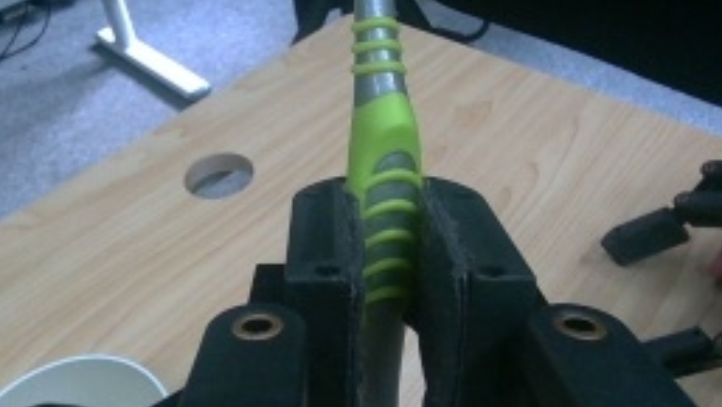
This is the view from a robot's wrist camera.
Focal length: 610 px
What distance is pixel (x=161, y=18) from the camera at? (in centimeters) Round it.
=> 190 cm.
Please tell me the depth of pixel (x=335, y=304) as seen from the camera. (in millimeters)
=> 77 mm.
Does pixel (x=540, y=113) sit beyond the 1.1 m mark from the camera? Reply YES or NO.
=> NO.
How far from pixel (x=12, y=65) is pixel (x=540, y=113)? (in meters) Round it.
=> 1.72 m.
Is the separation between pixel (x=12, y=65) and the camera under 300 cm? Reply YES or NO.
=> YES.
